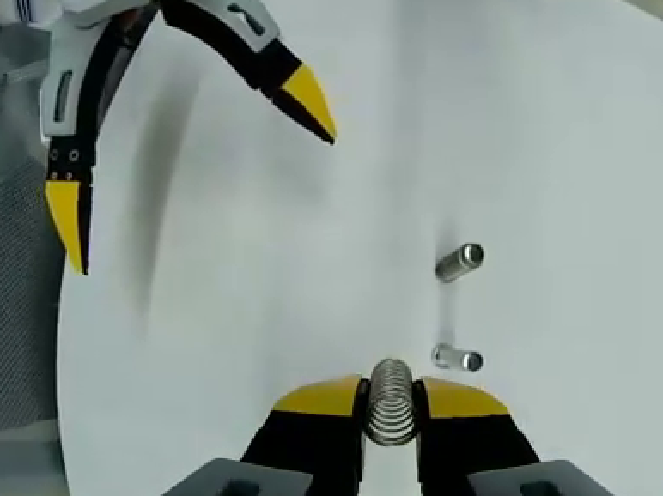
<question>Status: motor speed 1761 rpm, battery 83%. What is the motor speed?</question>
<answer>1761 rpm</answer>
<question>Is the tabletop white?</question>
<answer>Yes, the tabletop is white.</answer>
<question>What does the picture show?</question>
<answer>A gripper with yellow and black fingers holds a metal spring above a white surface, with two small metal cylinders and another gripper nearby.</answer>
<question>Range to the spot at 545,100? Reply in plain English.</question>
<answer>Relative to the camera, the spot at 545,100 sits at a depth of 283 mm.</answer>
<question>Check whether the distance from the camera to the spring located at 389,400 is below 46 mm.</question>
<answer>No</answer>
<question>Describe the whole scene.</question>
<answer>Two grippers with yellow and black fingertips are over a white surface with a curved edge. The one at the bottom holds a coiled metal spring, while the one at the upper left is open and empty. Two small silver cylinders stand on the surface to the right.</answer>
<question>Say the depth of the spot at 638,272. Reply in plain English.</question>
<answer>The spot at 638,272 lies at roughly 241 mm from the camera.</answer>
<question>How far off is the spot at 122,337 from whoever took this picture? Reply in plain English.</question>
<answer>Judging by eye, the spot at 122,337 is 236 mm from the camera.</answer>
